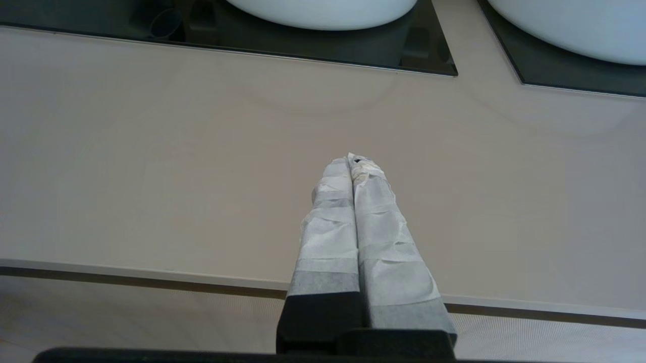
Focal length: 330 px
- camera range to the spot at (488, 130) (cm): 34.6
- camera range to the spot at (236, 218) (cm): 26.2
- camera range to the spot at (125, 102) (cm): 33.0
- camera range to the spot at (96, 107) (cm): 32.3
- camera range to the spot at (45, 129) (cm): 30.2
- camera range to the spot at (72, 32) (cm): 39.2
